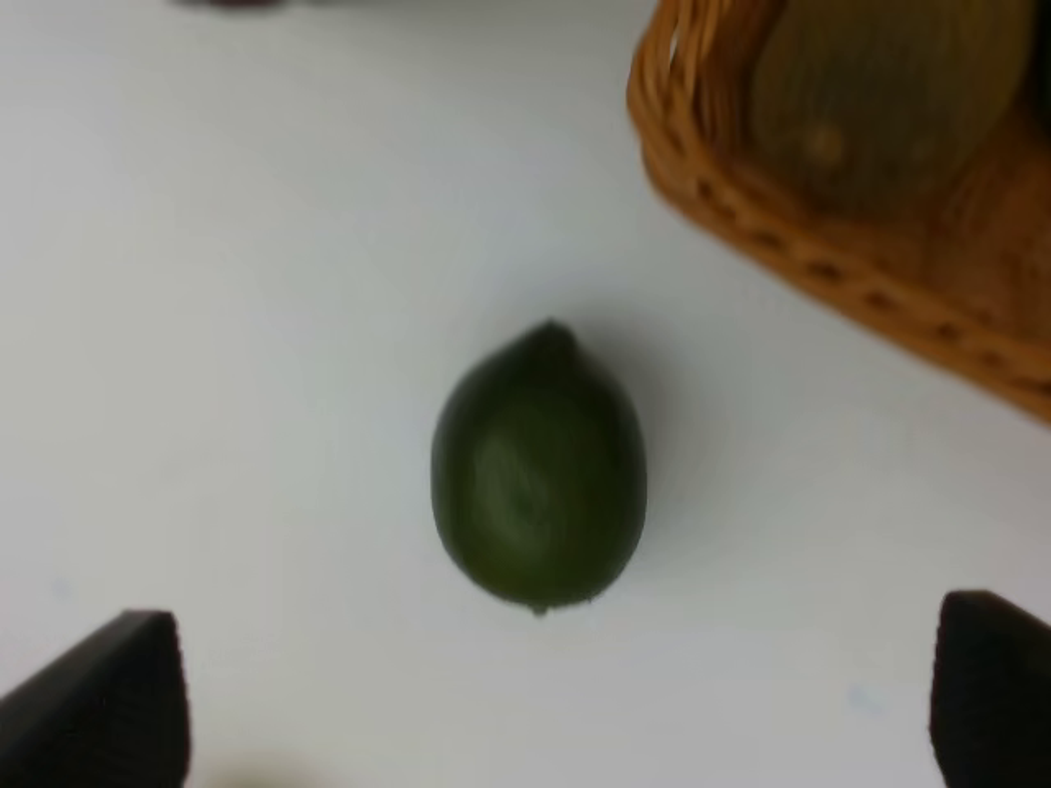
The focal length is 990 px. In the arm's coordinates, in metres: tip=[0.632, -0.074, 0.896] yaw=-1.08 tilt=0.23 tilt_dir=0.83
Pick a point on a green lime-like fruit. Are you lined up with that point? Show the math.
Green lime-like fruit: at (541, 468)
Spot straight below the gripper: (578, 454)
Error right in the image ≈ -0.009 m
Error up in the image ≈ -0.003 m
Image right, in the arm's axes = (cos(yaw), sin(yaw)) = (cos(-1.08), sin(-1.08)) = (0.471, -0.882)
Image up, in the arm's axes = (-sin(yaw), cos(yaw)) = (0.882, 0.471)
Move = error right × image right + error up × image up = -0.009 × (0.471, -0.882) + (-0.003) × (0.882, 0.471) = (-0.007, 0.007) m
Target = tip + move = (0.632, -0.074) + (-0.007, 0.007) = (0.625, -0.067) m
Distance to move = √((-0.007)² + 0.007²) = 0.010 m
Lined up (within 0.02 m)? 0.010 < 0.02, so yes
